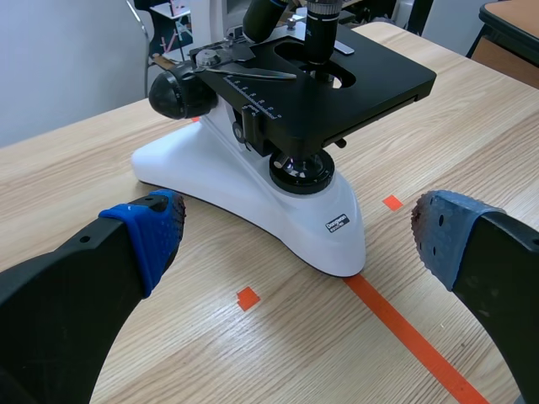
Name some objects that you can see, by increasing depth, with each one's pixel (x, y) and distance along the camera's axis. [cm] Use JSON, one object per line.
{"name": "white and black microscope", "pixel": [269, 100], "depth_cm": 21.9}
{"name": "orange tape strip", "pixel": [439, 367], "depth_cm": 29.0}
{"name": "orange tape strip", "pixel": [247, 298], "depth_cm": 32.9}
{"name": "orange tape square", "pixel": [392, 202], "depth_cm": 41.0}
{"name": "brown chair", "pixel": [508, 42], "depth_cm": 79.9}

